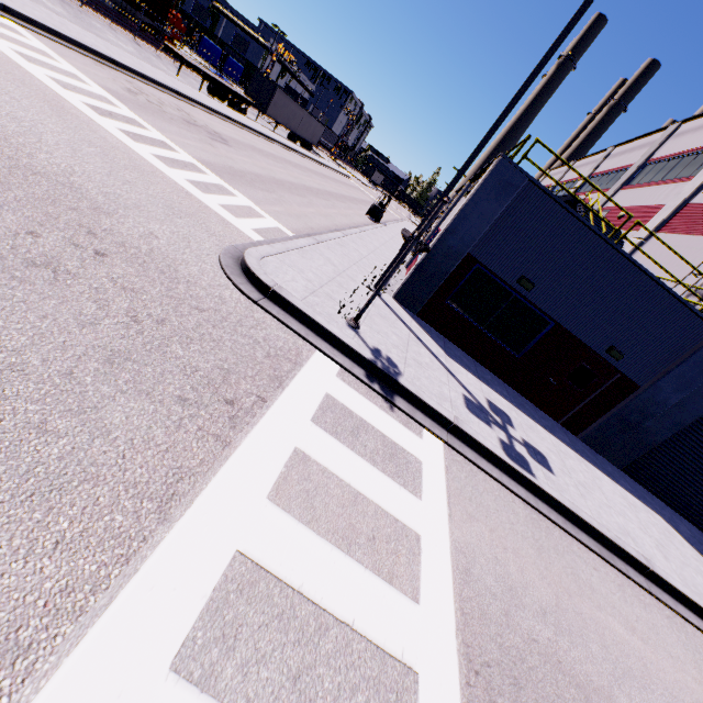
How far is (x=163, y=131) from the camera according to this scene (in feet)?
37.3

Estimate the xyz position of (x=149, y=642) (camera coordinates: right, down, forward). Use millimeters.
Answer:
(-1239, 1786, 2160)

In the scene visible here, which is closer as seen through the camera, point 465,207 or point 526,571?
point 526,571

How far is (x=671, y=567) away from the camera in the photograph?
781 cm

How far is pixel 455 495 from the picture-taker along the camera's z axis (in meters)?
5.37

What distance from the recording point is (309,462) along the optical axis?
4.09 metres

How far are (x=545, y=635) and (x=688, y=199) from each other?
19527mm

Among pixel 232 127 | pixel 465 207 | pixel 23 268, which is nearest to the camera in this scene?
pixel 23 268

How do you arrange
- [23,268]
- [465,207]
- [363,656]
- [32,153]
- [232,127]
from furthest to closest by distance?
1. [232,127]
2. [465,207]
3. [32,153]
4. [23,268]
5. [363,656]

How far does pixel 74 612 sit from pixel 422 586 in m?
3.04

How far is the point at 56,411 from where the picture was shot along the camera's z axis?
2.86 meters

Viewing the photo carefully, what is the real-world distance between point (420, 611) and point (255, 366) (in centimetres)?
340

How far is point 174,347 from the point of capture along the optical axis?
421cm

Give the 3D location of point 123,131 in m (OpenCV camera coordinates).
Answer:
(-5.88, -5.68, 9.07)

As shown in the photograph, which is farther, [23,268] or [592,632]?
[592,632]

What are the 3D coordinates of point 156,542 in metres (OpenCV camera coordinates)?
(-1.43, 1.40, 2.58)

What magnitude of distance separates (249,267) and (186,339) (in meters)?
2.60

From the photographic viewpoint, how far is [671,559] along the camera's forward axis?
820 centimetres

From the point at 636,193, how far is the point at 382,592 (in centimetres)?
2570

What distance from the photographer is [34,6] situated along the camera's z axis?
12938 mm

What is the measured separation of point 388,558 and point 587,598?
396cm

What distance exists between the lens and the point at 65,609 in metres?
2.05

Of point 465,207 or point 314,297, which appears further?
point 465,207
